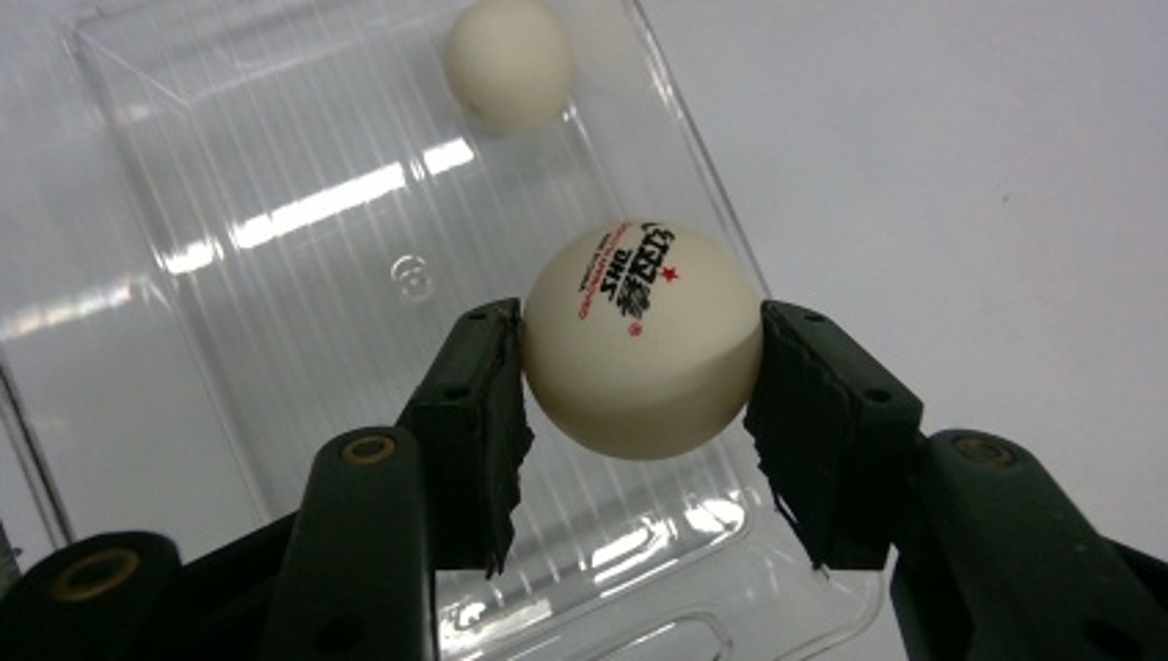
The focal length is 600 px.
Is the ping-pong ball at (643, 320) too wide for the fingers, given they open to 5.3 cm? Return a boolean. False
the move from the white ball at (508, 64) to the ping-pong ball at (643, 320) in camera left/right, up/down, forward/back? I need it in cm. 3.0 to the right; 7.3 down; 7.7 back
